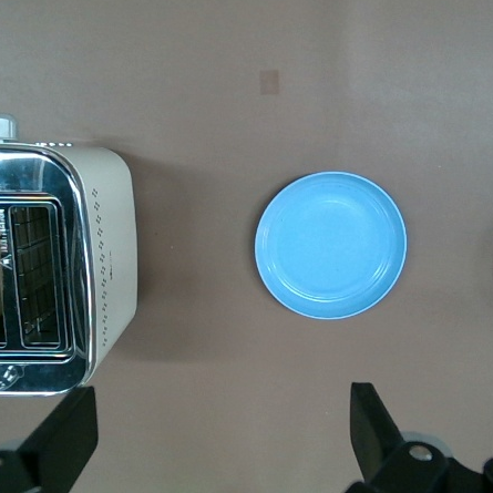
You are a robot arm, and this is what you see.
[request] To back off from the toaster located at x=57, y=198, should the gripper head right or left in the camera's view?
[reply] right
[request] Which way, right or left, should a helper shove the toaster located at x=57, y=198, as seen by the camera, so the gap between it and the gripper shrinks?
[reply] right
